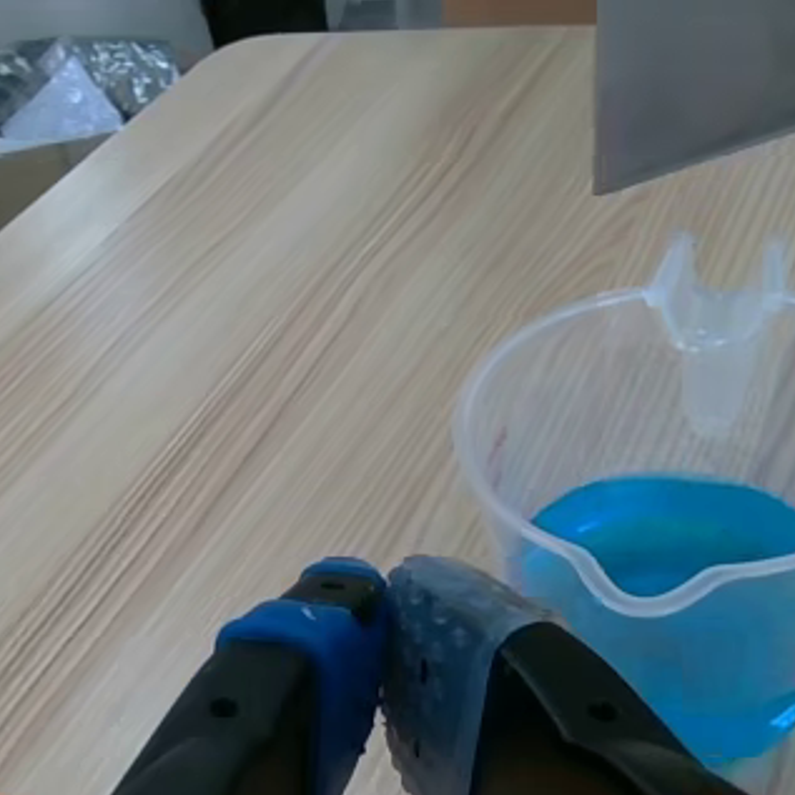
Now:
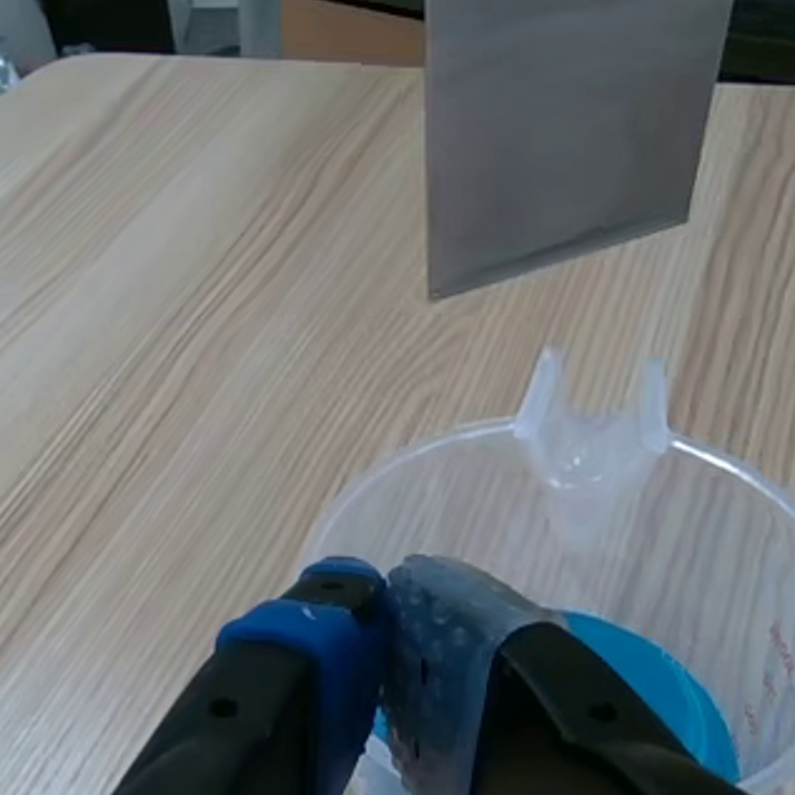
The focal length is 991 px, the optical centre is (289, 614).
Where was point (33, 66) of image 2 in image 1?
[196, 61]
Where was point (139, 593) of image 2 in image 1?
[313, 484]
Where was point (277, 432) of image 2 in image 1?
[435, 351]
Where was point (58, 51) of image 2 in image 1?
[218, 49]
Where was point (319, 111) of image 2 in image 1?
[475, 72]
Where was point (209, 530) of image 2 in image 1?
[375, 433]
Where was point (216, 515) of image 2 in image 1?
[381, 420]
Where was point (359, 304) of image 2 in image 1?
[512, 240]
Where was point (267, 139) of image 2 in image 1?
[425, 100]
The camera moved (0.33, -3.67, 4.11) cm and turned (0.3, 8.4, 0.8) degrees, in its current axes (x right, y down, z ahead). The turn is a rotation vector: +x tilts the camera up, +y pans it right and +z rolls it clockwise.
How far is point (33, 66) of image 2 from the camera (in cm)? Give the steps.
Match in image 1: (196, 61)
Lens distortion: too large to triangulate
Depth by eye ≈ 216.1 cm
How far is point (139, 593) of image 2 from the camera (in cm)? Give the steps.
Match in image 1: (313, 484)
Lens distortion: small
With the camera's turn undone = (313, 484) rotated by (-0.3, -8.4, -0.8) degrees = (165, 489)
Parallax in y = 489 - 593 = -104 px
Pixels from centre = 489 - 614 = -125 px
Depth = (focal length * move down - pixels from centre * move ahead) / parallax = (991 * (-3.67) - (-125) * 4.11) / (-104) = (-3636.97 - (-513.75)) / (-104) = -3123.22 / (-104) = 30.0 cm
